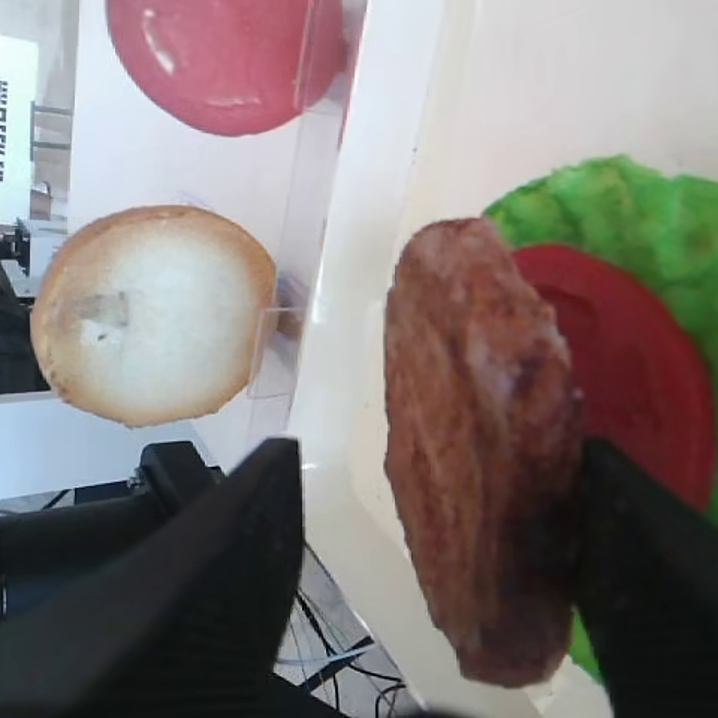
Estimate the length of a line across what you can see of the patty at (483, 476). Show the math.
Physical size ≈ 7.9 cm
Edges: (483, 219), (483, 682)
Size in pixels = 682 − 219 = 463 px
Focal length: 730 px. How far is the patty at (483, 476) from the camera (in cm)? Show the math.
Distance from the camera = focal length × physical size / size in pixels = 730 × 7.9 / 463 = 12.5 cm
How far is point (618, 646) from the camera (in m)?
0.097
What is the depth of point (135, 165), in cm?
50.6
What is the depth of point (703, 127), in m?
0.165
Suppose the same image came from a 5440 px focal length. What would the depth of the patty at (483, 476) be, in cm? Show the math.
Distance from the camera = focal length × physical size / size in pixels = 5440 × 7.9 / 463 = 92.8 cm
